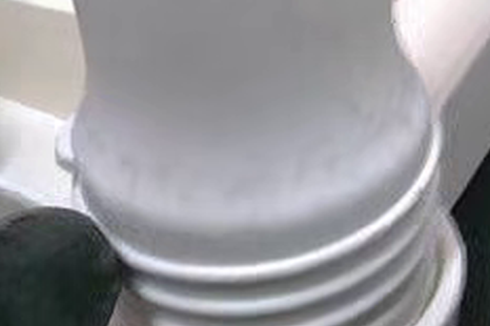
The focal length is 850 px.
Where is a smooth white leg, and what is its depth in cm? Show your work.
Pixel: (255, 141)
Endpoints: (85, 101), (401, 55)
Span in pixels = sqrt((401 - 85)**2 + (101 - 55)**2) = 319 px
Actual span ~ 3.4 cm
Distance = focal length * actual span / span in pixels = 850 * 3.4 / 319 = 9.1 cm
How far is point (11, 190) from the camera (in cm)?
13.6
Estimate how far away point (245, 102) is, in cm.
8.3
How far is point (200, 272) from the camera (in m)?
0.090
